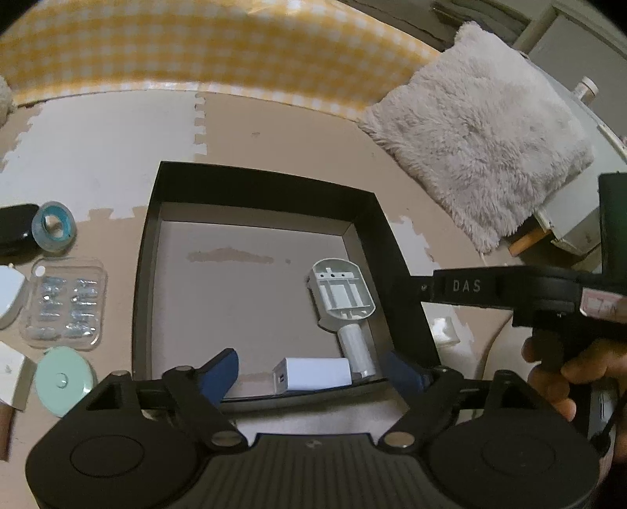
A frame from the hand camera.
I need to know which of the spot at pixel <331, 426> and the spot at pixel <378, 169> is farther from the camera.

The spot at pixel <378, 169>.

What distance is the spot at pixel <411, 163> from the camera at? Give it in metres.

Roughly 0.467 meters.

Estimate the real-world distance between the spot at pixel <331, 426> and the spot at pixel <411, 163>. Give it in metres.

Roughly 0.445 meters.

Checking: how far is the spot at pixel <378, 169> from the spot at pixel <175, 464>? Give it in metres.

Roughly 0.488 meters.

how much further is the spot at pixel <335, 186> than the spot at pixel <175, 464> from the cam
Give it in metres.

Roughly 0.205 meters.

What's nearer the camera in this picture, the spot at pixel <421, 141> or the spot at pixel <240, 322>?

The spot at pixel <240, 322>.

